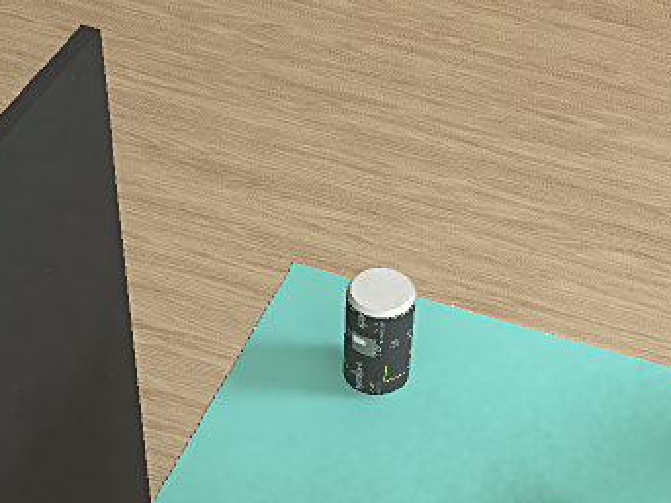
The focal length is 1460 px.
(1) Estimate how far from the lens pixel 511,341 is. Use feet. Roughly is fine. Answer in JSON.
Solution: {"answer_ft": 5}
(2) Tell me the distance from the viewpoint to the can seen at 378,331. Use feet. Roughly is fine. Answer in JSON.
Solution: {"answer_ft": 5}
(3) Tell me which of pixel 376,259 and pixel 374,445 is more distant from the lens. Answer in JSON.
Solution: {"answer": "pixel 376,259"}
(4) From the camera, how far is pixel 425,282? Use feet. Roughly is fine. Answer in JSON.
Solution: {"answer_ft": 8}
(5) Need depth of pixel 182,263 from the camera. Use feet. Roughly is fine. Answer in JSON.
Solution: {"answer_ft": 9}
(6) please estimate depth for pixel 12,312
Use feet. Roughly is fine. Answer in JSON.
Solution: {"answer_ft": 5}
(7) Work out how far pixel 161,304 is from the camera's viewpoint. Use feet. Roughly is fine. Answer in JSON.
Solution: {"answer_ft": 8}
